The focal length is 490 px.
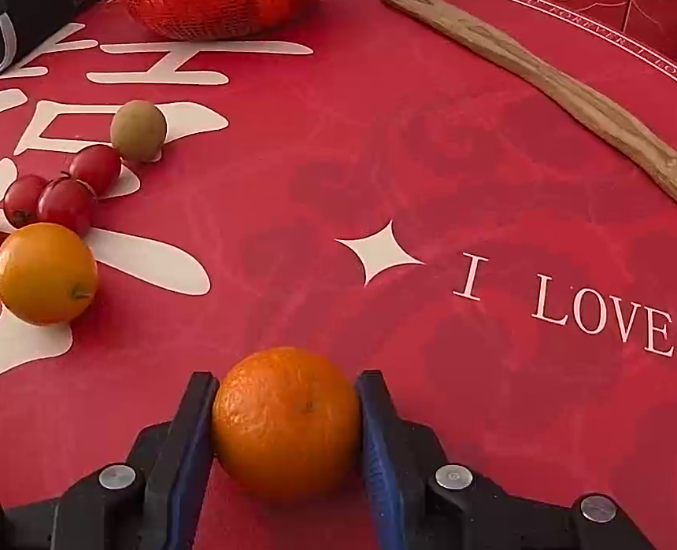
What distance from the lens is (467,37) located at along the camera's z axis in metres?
0.249

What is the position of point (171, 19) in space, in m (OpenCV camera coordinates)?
(-0.093, -0.147, 0.239)

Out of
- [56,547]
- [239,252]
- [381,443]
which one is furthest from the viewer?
[239,252]

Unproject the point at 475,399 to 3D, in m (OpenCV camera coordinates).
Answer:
(0.039, 0.035, 0.131)

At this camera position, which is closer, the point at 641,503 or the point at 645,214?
the point at 641,503

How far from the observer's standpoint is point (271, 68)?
0.241m

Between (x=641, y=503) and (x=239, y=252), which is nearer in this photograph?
(x=641, y=503)

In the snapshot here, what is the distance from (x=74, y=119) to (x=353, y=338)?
7.62 inches

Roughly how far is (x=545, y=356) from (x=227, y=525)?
0.336 ft

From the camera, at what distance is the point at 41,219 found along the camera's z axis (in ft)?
0.509

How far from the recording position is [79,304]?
137mm

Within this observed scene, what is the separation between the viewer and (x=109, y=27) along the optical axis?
30.0cm

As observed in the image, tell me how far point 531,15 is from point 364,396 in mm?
315

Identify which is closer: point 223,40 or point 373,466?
point 373,466

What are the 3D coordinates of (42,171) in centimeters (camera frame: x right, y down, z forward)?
(-14.0, -4.9, 19.7)

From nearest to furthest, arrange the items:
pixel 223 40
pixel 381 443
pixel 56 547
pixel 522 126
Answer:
pixel 56 547
pixel 381 443
pixel 522 126
pixel 223 40

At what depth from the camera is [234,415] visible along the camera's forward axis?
0.099 m

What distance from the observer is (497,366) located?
137 mm

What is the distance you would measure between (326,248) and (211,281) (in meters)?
0.040

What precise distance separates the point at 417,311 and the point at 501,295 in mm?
29

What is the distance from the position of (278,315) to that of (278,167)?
0.229 feet

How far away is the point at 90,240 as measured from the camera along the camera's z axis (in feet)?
0.554

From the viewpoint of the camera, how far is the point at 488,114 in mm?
213
